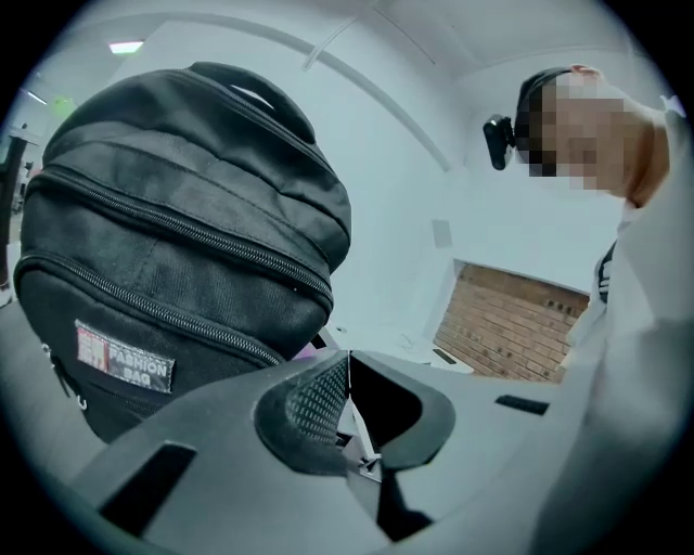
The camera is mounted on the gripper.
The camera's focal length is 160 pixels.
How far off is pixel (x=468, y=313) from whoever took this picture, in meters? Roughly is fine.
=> 1.08
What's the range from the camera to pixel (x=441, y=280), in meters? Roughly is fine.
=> 1.23
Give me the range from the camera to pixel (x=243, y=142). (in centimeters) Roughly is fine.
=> 9
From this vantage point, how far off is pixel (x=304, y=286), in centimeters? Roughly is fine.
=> 10
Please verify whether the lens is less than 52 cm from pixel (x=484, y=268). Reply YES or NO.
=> NO.
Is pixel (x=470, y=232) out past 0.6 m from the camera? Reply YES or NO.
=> YES.
